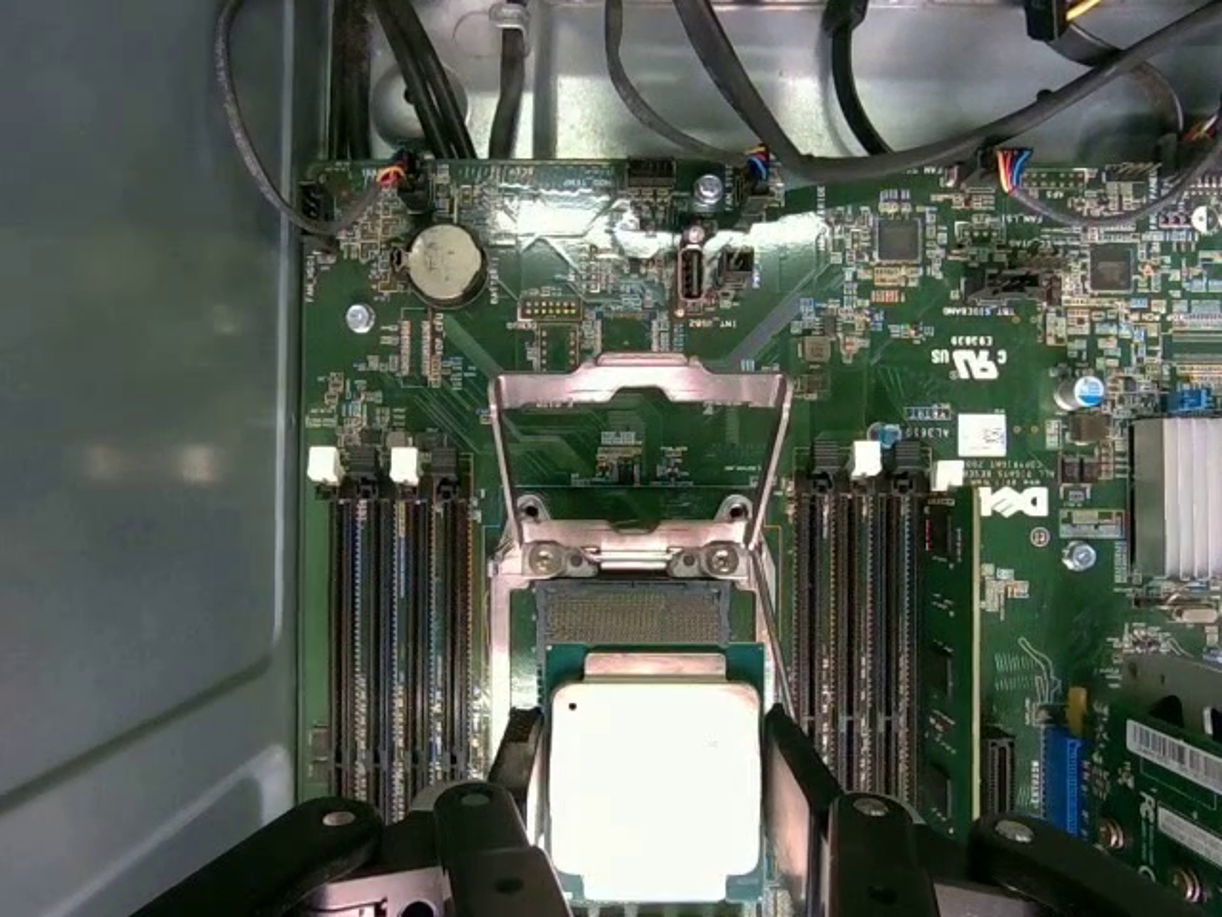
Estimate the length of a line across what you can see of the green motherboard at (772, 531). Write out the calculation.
Real size: about 22.3 cm
Endpoints: (304, 520), (1132, 541)
Apparent size = sqrt((1132 - 304)^2 + (541 - 520)^2) = 828 px
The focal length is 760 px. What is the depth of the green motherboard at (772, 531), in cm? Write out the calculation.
Depth = focal length * real size / apparent size = 760 * 22.3 / 828 = 20.5 cm
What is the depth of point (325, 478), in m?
0.19
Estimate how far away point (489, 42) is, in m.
0.22
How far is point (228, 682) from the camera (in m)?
0.17
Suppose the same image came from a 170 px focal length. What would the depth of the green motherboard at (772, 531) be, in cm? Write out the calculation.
Depth = focal length * real size / apparent size = 170 * 22.3 / 828 = 4.6 cm
